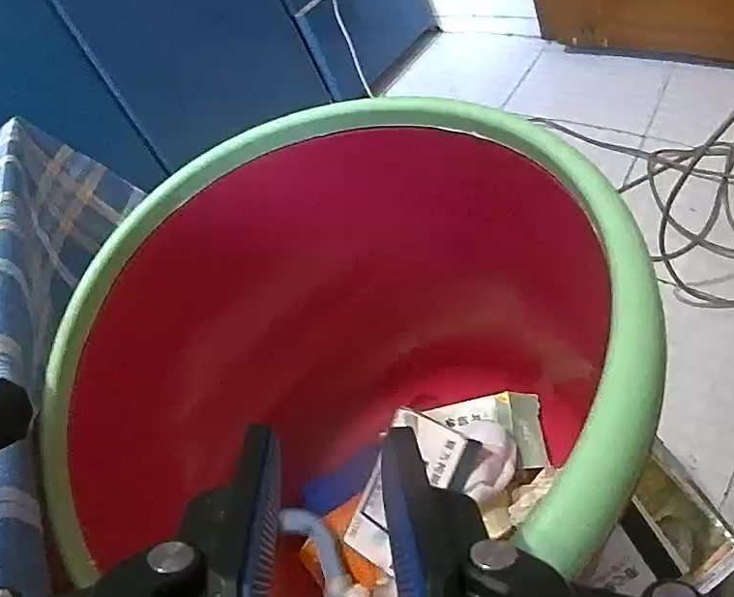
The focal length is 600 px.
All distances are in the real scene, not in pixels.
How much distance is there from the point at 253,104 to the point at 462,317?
0.81 metres

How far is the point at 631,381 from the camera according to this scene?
12.9 centimetres

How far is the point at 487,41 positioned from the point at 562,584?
1.38 meters

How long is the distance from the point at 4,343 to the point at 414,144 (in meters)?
0.20

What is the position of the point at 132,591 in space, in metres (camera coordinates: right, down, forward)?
(-0.030, 0.039, 0.068)

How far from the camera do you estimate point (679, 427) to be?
62.0 centimetres

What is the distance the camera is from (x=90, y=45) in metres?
0.76

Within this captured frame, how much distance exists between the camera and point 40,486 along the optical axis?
0.19 m

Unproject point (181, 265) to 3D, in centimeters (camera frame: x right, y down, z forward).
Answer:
(-9.2, -1.6, 28.6)

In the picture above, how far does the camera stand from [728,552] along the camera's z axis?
0.988 feet

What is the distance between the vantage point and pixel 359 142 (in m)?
0.27

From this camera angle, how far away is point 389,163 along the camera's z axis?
0.27 metres

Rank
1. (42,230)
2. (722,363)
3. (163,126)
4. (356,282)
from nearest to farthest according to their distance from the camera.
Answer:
(356,282), (42,230), (722,363), (163,126)

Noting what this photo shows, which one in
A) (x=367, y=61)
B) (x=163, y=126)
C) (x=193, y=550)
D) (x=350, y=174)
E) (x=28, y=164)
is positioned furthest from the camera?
(x=367, y=61)

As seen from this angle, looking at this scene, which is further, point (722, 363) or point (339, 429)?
point (722, 363)

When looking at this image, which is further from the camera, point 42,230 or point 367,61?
point 367,61

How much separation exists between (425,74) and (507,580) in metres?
1.32

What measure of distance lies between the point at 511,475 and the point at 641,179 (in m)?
0.71

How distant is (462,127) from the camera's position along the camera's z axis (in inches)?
9.23

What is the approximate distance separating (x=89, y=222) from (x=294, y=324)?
0.821 ft

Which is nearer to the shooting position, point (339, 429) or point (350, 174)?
point (350, 174)

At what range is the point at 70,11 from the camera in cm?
71.3

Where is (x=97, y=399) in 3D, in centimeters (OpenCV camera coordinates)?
(-12.4, 4.7, 25.1)
